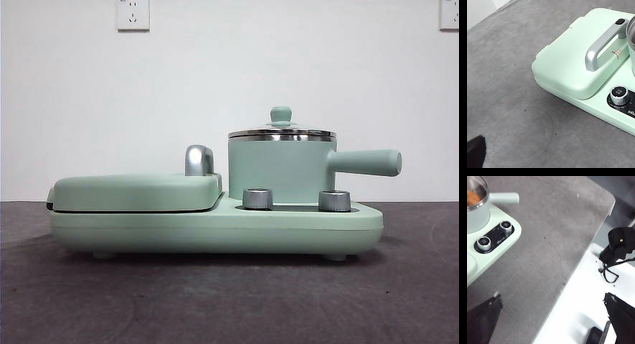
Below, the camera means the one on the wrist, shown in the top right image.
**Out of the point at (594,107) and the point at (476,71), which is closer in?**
the point at (594,107)

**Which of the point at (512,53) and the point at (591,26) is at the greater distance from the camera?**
the point at (512,53)

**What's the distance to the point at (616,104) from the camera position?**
47.1 cm

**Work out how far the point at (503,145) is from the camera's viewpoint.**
56.7 cm

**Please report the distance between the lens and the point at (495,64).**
78.1 cm

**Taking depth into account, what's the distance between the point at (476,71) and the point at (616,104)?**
45.9 cm

